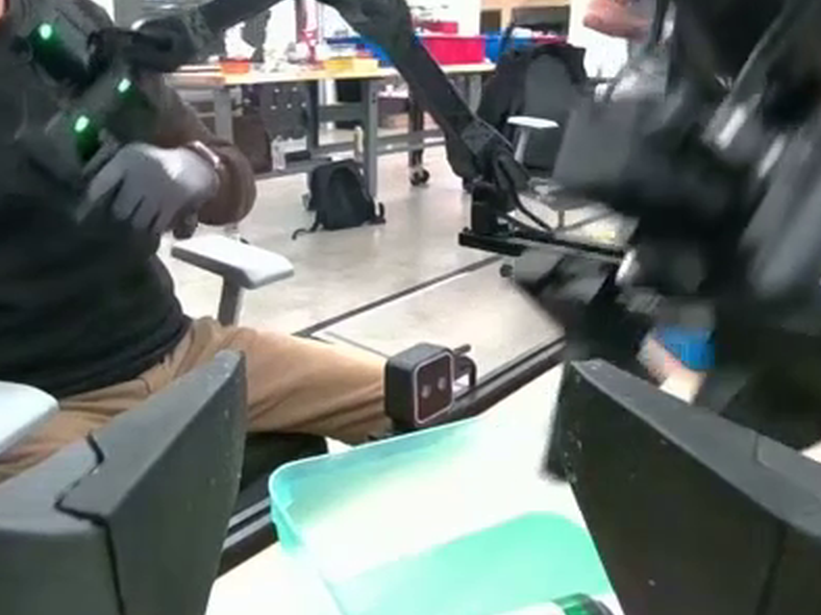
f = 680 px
Q1. fingertips to the teal bin at (438, 538), forward component along the approach axis only?
A1. 7.5 inches

Q2. hmm, the teal bin at (438, 538)... left of my hand or right?
A2. right

